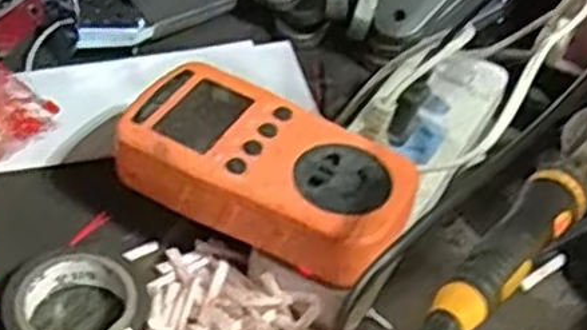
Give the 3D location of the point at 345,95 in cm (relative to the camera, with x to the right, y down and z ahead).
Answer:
(3.1, -4.1, 51.8)

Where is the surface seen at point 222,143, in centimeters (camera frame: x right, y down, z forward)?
(-3.1, -0.9, 37.9)

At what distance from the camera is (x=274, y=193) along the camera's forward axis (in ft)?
1.194

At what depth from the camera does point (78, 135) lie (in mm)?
464

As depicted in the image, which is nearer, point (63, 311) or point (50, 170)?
point (63, 311)

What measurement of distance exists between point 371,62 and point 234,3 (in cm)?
9.8

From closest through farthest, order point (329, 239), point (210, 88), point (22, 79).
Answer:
1. point (329, 239)
2. point (210, 88)
3. point (22, 79)

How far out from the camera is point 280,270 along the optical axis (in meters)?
0.392

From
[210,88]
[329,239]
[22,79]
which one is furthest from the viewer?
[22,79]

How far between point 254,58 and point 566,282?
21.4 cm

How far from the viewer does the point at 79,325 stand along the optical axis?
1.266 ft

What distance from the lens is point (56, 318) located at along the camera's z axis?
38.6 centimetres

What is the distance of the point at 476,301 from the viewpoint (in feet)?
0.938

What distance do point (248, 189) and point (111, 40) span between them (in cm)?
18.1

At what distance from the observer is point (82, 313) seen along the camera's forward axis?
0.392 metres

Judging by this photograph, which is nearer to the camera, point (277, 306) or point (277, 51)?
point (277, 306)

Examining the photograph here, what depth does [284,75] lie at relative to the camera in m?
0.514

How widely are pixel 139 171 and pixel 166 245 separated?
0.048m

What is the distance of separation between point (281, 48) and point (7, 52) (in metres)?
0.159

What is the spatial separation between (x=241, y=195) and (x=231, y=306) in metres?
0.057

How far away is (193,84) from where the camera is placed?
40.9 cm

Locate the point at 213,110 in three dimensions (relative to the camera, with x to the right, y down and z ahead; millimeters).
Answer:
(-36, -25, 396)

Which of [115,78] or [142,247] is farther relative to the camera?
[115,78]
